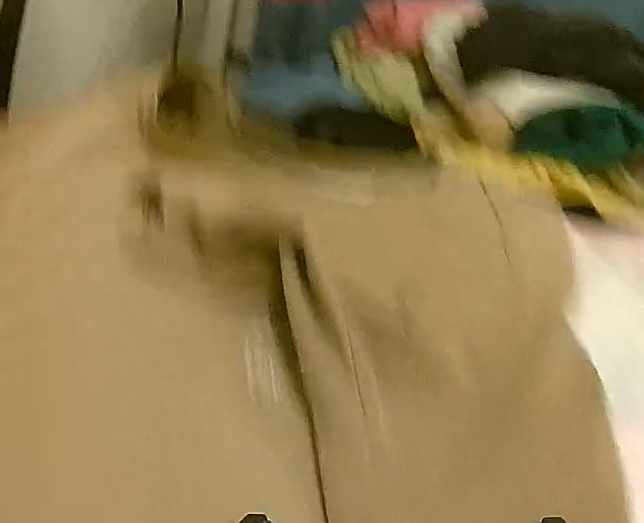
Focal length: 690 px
The scene depth at the spot at 270,226 is 0.31 meters.
The depth of the spot at 501,429 is 0.27 meters.
From where the picture was taken, the spot at 77,353 is about 0.26 meters away.
The depth of the spot at 603,405 is 0.30 meters.
